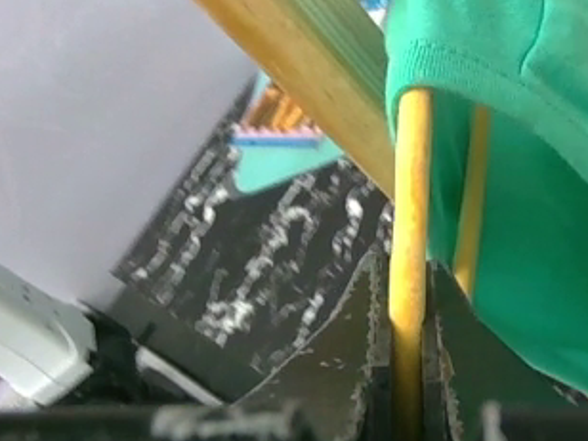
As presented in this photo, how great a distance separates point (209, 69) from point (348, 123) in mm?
841

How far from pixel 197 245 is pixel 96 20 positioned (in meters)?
0.290

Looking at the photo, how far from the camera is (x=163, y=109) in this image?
38.35 inches

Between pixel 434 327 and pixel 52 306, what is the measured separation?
535 millimetres

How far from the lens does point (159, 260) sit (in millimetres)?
917

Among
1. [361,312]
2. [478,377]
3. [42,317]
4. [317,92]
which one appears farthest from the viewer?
[42,317]

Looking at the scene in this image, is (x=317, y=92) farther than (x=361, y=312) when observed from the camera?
Yes

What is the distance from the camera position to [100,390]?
0.608m

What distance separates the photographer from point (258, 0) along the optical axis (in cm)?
16.0

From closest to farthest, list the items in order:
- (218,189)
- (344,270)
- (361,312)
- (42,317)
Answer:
(361,312)
(42,317)
(344,270)
(218,189)

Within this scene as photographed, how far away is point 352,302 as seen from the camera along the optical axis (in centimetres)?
11.5

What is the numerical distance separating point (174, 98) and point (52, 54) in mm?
156

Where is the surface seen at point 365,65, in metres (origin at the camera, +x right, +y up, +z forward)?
(0.018, 0.039, 0.186)

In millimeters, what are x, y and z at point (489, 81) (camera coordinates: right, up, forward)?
(39, 28, 146)

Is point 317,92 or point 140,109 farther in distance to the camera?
point 140,109

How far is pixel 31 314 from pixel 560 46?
48.5cm

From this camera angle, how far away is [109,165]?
3.123ft

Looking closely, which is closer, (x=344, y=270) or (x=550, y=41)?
(x=550, y=41)

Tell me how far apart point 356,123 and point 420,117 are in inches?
2.26

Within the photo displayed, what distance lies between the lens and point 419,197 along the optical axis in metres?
0.123

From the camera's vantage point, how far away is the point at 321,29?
17.0 centimetres

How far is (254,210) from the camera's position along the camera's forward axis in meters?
0.848

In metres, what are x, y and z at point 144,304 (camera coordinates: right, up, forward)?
(-0.165, -0.093, 0.887)
